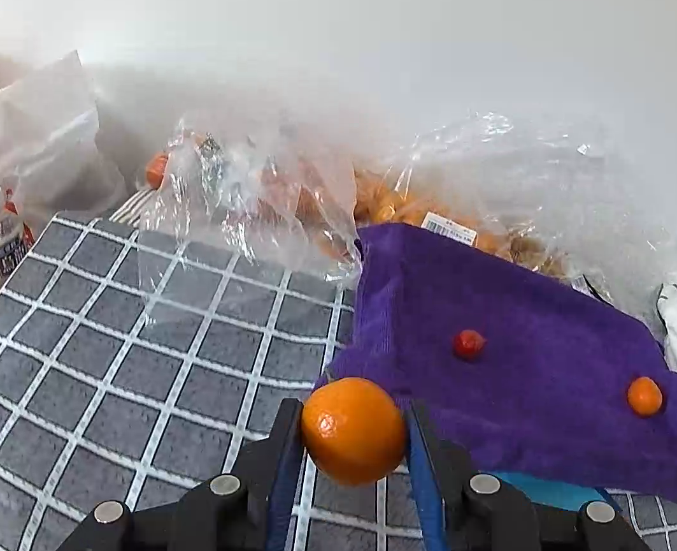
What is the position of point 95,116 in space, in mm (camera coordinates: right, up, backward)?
(-280, 189, -362)

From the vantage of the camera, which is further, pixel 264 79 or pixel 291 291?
pixel 264 79

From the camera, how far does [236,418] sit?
203 mm

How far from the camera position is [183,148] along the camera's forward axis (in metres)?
0.311

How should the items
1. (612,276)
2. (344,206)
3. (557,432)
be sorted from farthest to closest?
1. (612,276)
2. (344,206)
3. (557,432)

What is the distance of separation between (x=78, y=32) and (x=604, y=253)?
784mm

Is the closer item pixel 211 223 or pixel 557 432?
pixel 557 432

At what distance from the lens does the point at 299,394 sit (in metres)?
0.223

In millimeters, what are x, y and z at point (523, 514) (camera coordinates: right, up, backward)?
(37, -47, -61)

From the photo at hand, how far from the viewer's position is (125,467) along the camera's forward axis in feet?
0.521

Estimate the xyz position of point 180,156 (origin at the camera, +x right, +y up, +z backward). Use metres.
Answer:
(-0.135, 0.103, -0.305)

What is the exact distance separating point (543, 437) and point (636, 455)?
0.095 metres

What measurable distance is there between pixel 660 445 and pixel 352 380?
357 millimetres

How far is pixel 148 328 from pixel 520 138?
1.291 feet

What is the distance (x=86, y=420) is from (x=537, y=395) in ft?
1.028

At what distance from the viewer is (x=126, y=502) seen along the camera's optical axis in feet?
0.471

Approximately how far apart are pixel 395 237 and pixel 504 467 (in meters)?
0.209

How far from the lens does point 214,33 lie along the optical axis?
0.397 meters

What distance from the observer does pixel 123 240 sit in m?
0.277

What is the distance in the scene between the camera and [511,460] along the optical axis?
20.3 cm

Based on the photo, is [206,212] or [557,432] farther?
[206,212]

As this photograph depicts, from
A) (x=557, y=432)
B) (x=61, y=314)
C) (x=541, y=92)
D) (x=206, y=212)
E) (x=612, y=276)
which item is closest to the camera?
(x=61, y=314)

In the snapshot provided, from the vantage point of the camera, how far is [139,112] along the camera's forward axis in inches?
17.88
